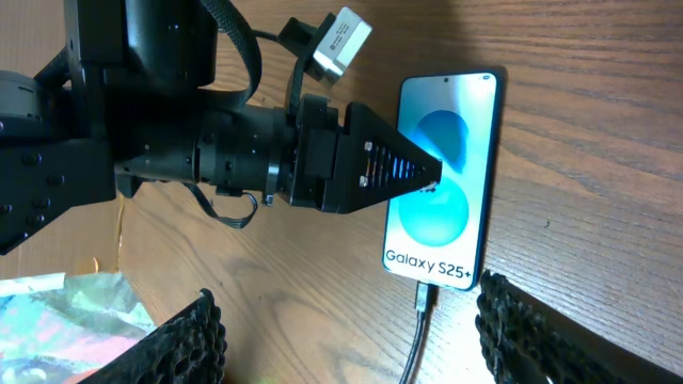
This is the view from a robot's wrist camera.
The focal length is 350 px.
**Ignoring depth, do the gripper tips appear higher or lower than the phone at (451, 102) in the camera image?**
Lower.

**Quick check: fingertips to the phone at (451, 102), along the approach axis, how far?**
18.7cm.

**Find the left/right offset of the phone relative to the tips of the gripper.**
8.2cm right.

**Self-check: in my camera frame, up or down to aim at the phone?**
Up.

